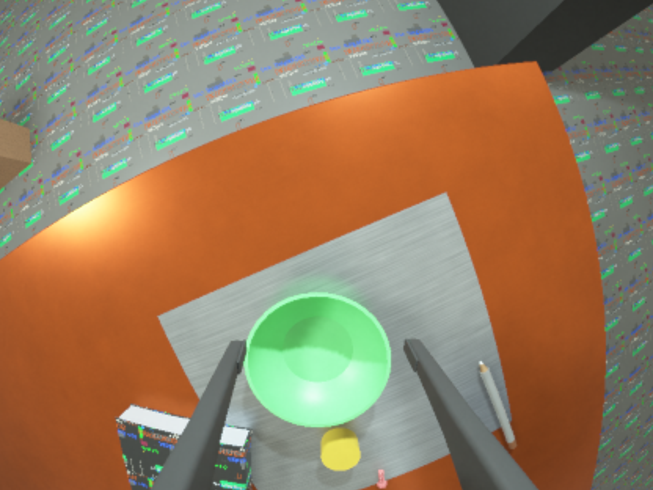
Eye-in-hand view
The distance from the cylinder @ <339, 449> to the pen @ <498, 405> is seventeen centimetres.
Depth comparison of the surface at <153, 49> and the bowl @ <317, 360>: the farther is the surface at <153, 49>.
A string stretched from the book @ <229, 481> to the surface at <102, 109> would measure one hundred thirty-five centimetres.
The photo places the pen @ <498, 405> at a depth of twenty-eight centimetres.
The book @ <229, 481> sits twenty-five centimetres from the camera.
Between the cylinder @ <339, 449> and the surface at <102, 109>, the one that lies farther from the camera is the surface at <102, 109>.
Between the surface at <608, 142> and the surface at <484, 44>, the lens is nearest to the surface at <484, 44>.
